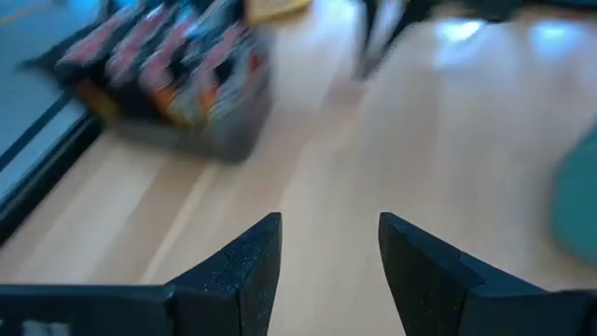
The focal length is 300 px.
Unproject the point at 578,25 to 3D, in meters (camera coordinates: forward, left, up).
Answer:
(0.442, -0.409, 0.214)

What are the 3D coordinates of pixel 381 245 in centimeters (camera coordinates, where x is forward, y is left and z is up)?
(10.3, -2.7, -2.5)

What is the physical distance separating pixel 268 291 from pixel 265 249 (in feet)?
0.050

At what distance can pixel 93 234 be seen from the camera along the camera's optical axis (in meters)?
0.295

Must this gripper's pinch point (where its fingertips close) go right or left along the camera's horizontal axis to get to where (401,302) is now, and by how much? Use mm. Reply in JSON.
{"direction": "right", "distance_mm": 19}

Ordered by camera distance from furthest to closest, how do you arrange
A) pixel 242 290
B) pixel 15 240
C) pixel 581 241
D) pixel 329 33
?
pixel 329 33 > pixel 15 240 > pixel 581 241 > pixel 242 290

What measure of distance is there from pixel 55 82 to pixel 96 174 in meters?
0.101

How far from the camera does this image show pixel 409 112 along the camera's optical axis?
366mm

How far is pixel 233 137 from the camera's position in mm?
299

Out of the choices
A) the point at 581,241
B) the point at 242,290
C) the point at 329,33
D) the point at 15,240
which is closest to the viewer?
the point at 242,290

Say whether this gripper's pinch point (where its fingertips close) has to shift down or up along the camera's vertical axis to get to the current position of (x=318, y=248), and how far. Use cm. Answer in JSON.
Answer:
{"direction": "down", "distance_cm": 5.3}

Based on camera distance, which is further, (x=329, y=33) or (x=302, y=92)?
(x=329, y=33)

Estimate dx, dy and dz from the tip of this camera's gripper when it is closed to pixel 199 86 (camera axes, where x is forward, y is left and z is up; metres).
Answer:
(0.144, 0.096, 0.090)

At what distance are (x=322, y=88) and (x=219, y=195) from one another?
190mm

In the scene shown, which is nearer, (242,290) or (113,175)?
(242,290)

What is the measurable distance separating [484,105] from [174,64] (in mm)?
354

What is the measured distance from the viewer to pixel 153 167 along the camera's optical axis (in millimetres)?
335

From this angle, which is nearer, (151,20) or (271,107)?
(151,20)

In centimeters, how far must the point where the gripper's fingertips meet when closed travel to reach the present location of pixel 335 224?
18.9

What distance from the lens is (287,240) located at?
0.288 metres

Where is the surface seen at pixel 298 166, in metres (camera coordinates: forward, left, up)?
(0.331, 0.004, 0.005)

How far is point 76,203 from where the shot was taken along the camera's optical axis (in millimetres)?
314

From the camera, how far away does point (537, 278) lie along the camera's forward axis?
0.860ft

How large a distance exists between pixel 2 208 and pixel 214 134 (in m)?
0.222

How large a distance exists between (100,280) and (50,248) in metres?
0.066

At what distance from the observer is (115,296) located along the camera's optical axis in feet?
0.116

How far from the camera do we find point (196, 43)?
27.3 centimetres
